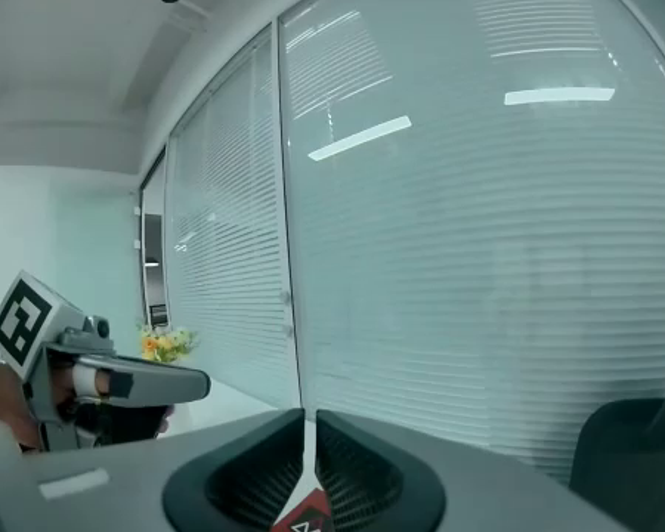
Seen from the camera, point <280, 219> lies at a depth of 66.1 centimeters.
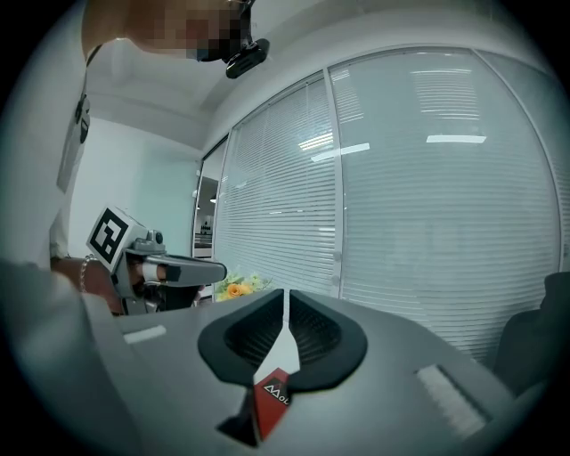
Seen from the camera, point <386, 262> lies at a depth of 39.9 centimeters.
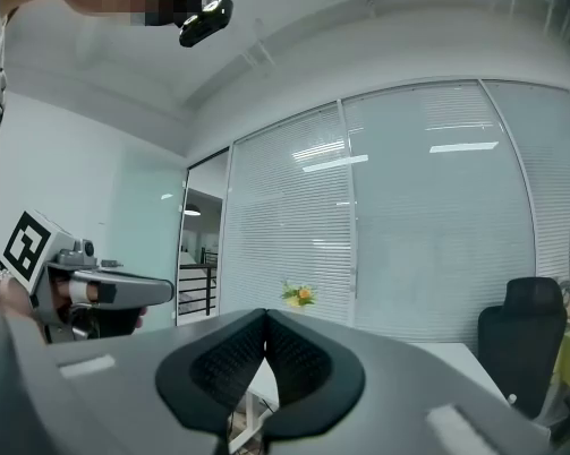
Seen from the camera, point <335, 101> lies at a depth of 114.1 centimeters.
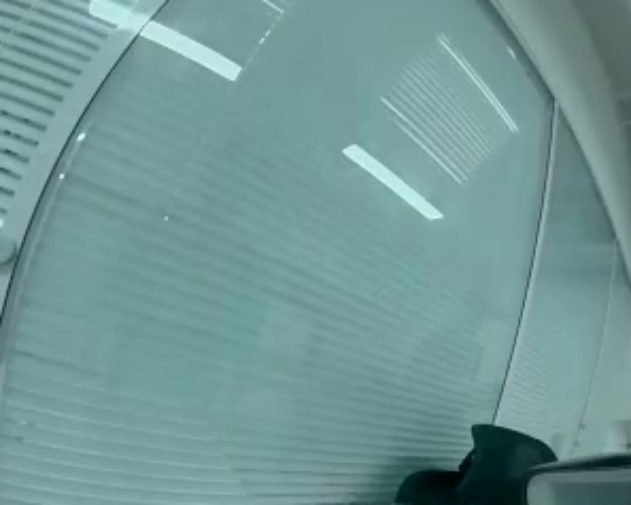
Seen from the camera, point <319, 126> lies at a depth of 56.8 centimeters.
